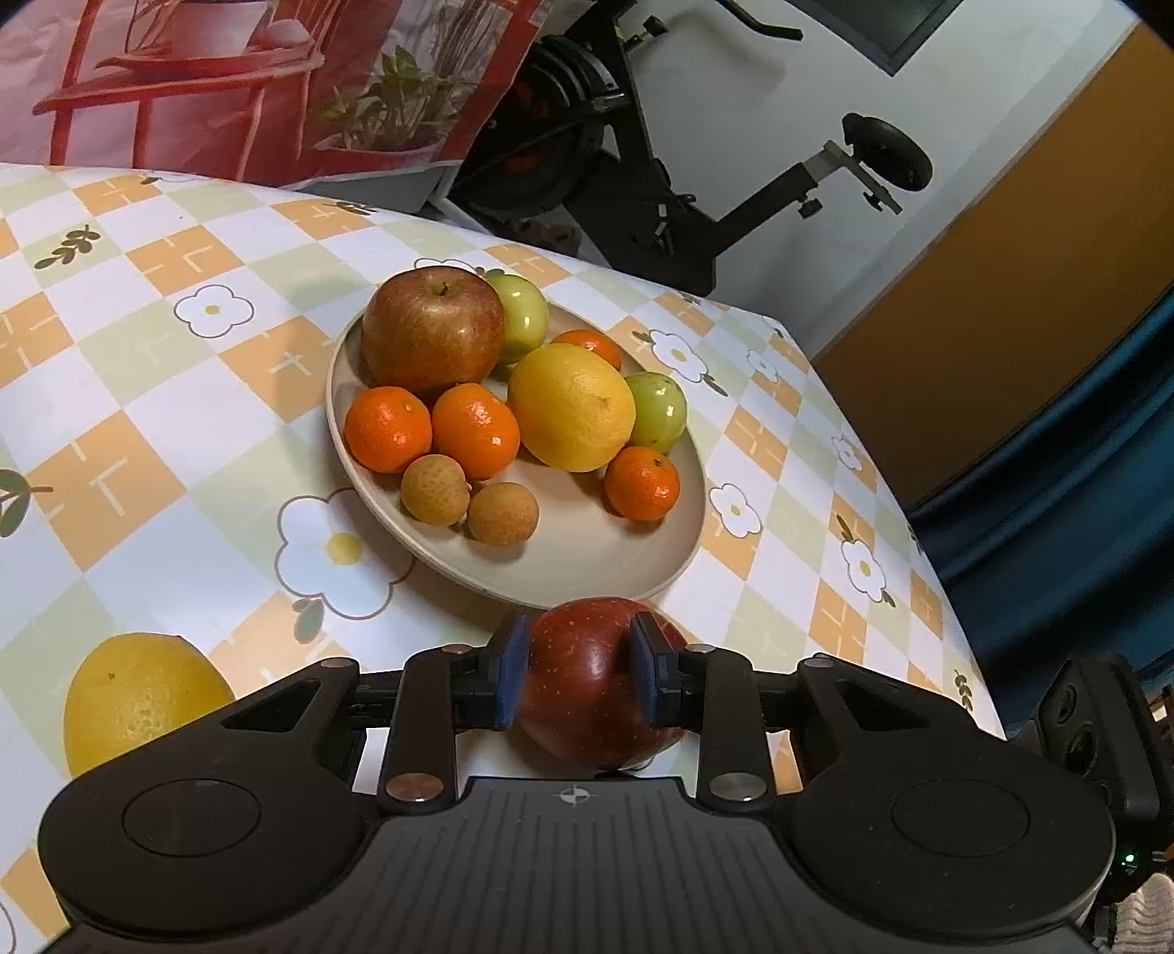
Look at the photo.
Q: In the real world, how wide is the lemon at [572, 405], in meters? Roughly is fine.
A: 0.06
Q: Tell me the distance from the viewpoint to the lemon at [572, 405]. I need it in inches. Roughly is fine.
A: 9
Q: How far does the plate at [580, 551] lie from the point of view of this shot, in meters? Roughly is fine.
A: 0.25
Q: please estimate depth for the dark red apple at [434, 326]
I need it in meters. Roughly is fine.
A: 0.21
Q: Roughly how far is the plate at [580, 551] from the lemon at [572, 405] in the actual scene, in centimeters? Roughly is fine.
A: 7
